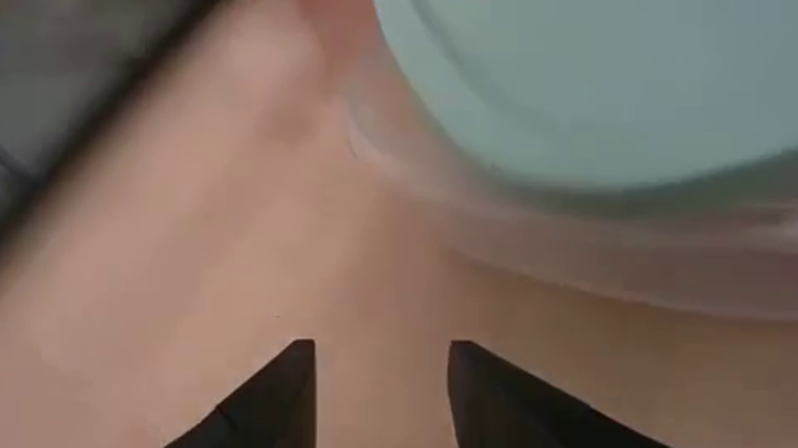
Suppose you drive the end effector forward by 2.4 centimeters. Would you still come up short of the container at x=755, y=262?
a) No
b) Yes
b) Yes

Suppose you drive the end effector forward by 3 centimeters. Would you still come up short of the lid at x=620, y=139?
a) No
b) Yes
a) No

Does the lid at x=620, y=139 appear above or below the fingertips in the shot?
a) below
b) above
b) above

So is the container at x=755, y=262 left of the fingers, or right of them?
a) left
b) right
b) right

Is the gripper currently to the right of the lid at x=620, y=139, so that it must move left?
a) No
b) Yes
a) No

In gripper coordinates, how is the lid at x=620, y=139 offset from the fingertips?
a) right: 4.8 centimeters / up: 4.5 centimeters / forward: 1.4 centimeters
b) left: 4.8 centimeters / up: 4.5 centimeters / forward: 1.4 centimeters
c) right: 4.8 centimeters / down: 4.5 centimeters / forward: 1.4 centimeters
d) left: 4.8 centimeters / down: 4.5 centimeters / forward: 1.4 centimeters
a) right: 4.8 centimeters / up: 4.5 centimeters / forward: 1.4 centimeters

